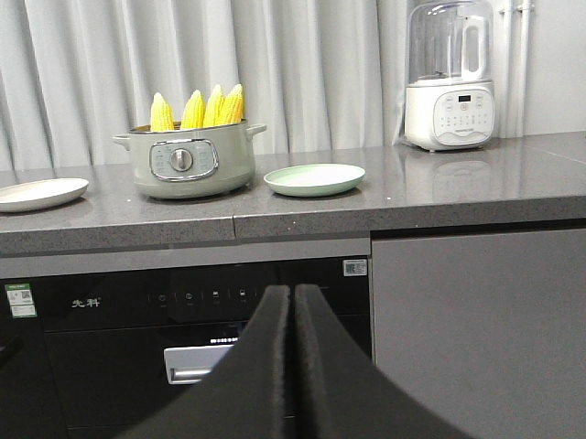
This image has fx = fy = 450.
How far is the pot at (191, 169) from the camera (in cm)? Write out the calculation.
True size ≈ 12.3 cm
Edge pixels: (189, 129), (193, 197)
Apparent size = √((193 − 189)² + (197 − 129)²) = 68 px
Distance from the camera = focal length × true size / apparent size = 450 × 12.3 / 68 = 81.4 cm
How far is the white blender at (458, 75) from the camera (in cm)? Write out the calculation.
True size ≈ 21.7 cm
Edge pixels: (408, 75), (490, 75)
Apparent size = 490 − 408 = 82 px
Distance from the camera = focal length × true size / apparent size = 450 × 21.7 / 82 = 119.1 cm
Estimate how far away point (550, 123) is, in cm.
131.5
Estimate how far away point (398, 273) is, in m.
0.778
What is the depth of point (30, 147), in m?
1.380
